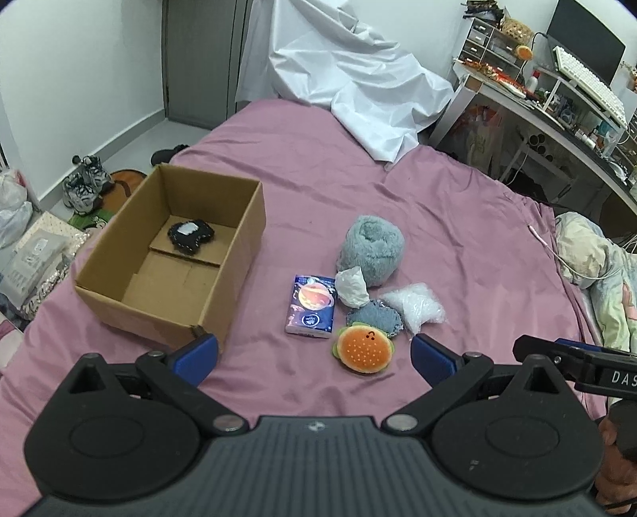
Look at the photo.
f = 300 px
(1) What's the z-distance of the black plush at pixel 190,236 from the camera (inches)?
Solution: approx. 13.9 inches
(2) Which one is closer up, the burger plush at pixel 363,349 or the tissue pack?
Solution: the burger plush
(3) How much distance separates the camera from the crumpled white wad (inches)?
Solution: approx. 12.7 inches
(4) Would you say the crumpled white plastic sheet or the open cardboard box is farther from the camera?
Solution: the crumpled white plastic sheet
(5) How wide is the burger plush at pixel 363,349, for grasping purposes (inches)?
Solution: approx. 2.3 inches
